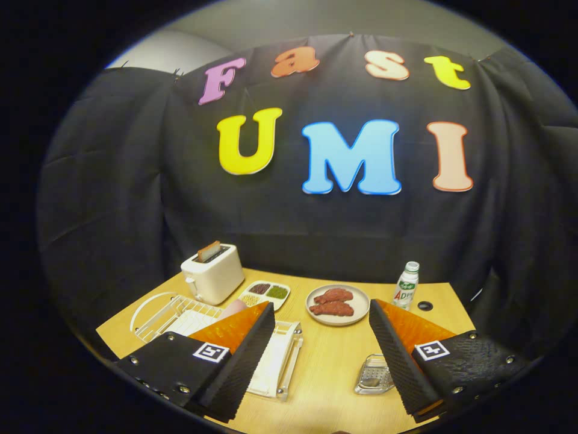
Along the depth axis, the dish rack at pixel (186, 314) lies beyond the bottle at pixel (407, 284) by 3.5 in.
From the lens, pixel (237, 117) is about 27.7 in away.
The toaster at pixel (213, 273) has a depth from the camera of 21.8 in.
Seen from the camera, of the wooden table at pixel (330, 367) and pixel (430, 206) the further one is pixel (430, 206).
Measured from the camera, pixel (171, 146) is 33.7 in away.
